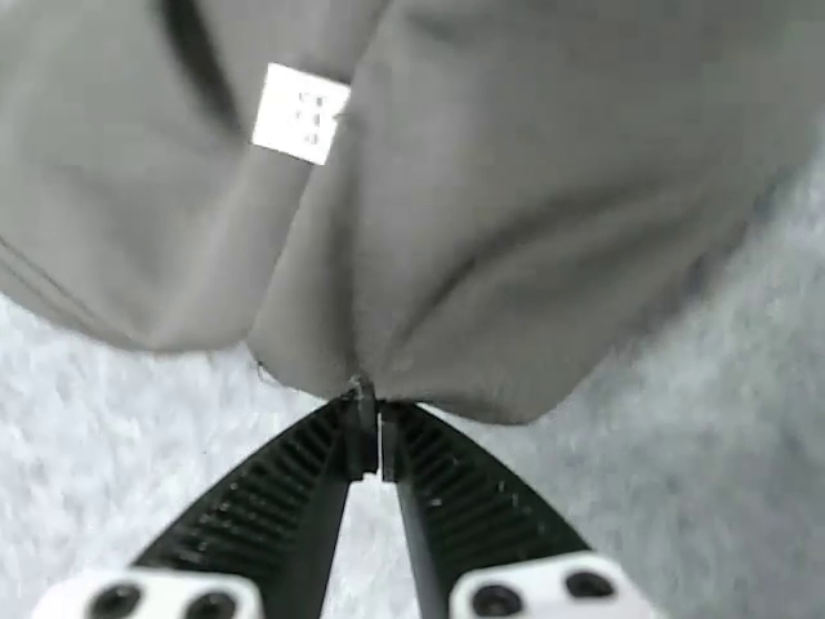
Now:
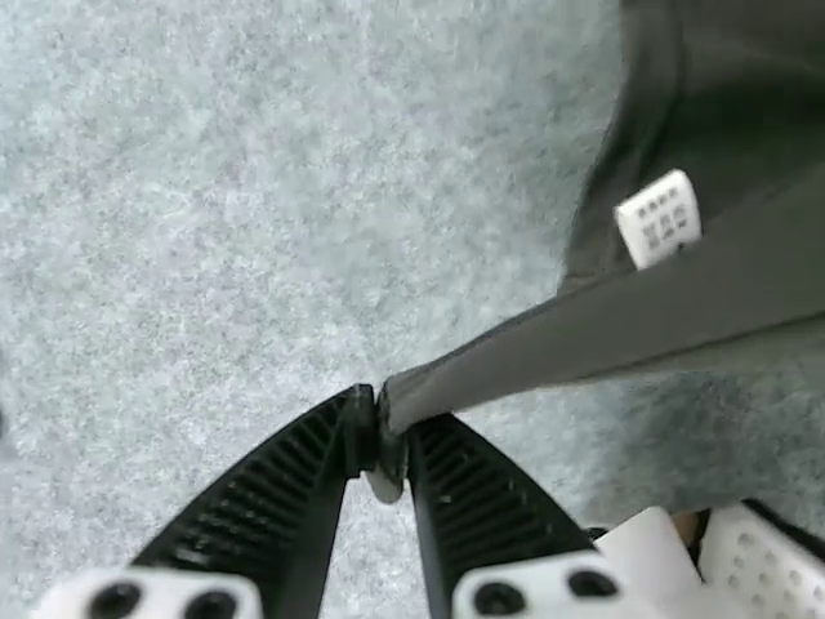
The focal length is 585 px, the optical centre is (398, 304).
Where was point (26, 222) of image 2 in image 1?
out of view
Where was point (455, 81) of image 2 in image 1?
[218, 421]
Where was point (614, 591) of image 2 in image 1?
on the gripper
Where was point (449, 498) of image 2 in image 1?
on the gripper
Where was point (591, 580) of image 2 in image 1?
on the gripper
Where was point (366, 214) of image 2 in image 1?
hidden
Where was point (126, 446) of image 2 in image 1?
out of view
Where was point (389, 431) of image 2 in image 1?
moved
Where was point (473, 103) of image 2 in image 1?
[242, 449]
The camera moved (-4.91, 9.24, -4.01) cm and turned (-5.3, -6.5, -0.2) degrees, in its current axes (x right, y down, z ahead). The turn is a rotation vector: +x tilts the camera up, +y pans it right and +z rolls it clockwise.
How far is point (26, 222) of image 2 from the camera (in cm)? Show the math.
Same point in image 1: out of view, so can't triangulate
Estimated depth ~ 24.7 cm
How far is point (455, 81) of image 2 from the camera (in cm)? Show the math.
Same point in image 1: (218, 421)
Lens distortion: small
Without the rotation = (218, 421) rotated by (5.3, 6.5, 0.2) degrees = (290, 363)
Shift in y = 363 - 81 = 282 px
Pixels from centre = 363 - 304 = 59 px
Depth = (focal length * move down - pixels from centre * move ahead) / shift = (585 * 9.24 - 59 * (-4.01)) / 282 = (5405.4 - (-236.59)) / 282 = 5641.99 / 282 = 20.0 cm
